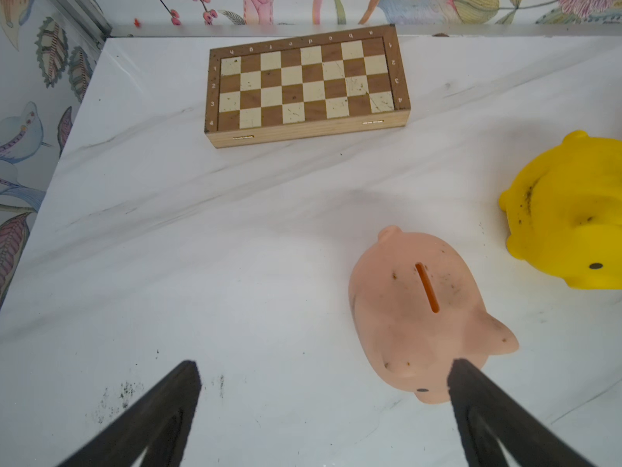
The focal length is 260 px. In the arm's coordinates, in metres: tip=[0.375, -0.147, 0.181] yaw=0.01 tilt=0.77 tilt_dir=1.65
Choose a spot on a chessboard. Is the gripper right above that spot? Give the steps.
Chessboard: pixel (306, 86)
Spot straight below the gripper: (337, 337)
Offset right in the image ≈ -0.031 m
Offset up in the image ≈ 0.261 m
Image right, in the arm's axes = (cos(yaw), sin(yaw)) = (cos(0.01), sin(0.01)) = (1.000, 0.010)
Image up, in the arm's axes = (-sin(yaw), cos(yaw)) = (-0.010, 1.000)
Move = offset right × image right + offset up × image up = -0.031 × (1.000, 0.010) + 0.261 × (-0.010, 1.000) = (-0.034, 0.261) m
Target = tip + move = (0.375, -0.147) + (-0.034, 0.261) = (0.341, 0.114) m
Length of the move = √((-0.034)² + 0.261²) = 0.263 m
Lined up (within 0.02 m)? 0.263 ≥ 0.02, so no
